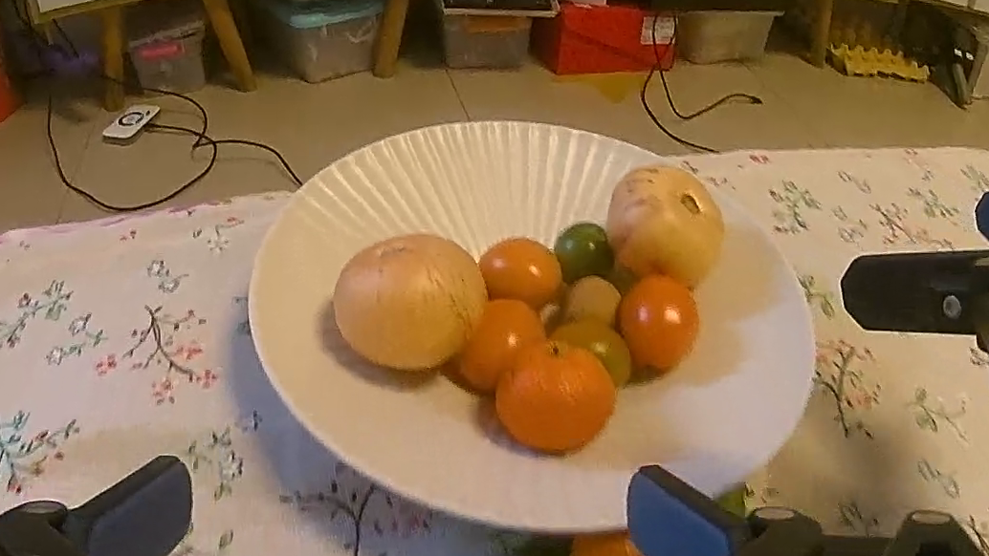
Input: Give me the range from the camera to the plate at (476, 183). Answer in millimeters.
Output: 317 millimeters
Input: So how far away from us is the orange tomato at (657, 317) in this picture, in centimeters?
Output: 24 centimeters
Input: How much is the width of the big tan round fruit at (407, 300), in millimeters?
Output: 47 millimeters
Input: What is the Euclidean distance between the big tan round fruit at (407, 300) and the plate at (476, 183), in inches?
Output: 4 inches
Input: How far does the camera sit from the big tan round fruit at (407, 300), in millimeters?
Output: 224 millimeters
